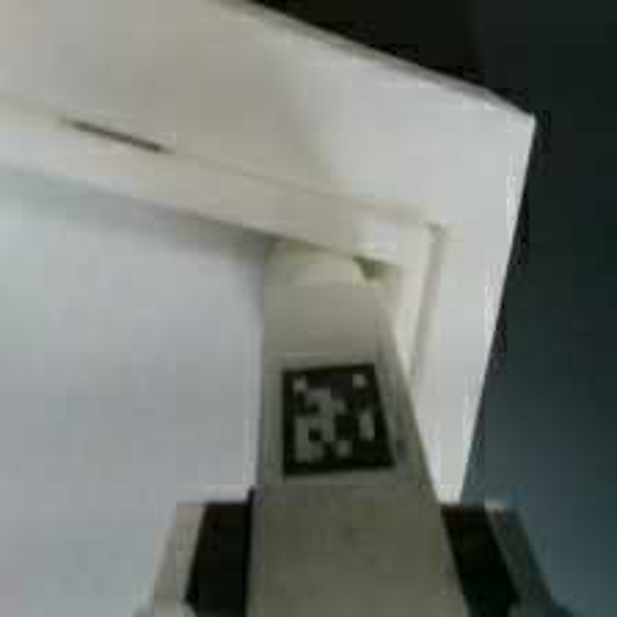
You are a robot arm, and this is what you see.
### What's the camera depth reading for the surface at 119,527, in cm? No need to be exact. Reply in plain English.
The estimated depth of the surface at 119,527 from the camera is 16 cm.

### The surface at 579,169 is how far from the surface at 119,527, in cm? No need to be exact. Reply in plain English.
Measured in 3D, the distance from the surface at 119,527 to the surface at 579,169 is 18 cm.

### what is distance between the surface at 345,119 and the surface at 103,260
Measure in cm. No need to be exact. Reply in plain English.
The distance of the surface at 345,119 from the surface at 103,260 is about 8 cm.

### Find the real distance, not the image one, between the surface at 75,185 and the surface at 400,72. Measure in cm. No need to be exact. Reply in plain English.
The Euclidean distance from the surface at 75,185 to the surface at 400,72 measures 10 cm.

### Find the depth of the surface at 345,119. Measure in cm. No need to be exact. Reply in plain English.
The surface at 345,119 sits 11 cm from the camera.

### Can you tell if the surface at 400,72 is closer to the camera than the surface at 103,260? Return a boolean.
True

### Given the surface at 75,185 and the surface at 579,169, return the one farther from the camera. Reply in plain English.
Between the surface at 75,185 and the surface at 579,169, the object deeper in the scene is the surface at 579,169.

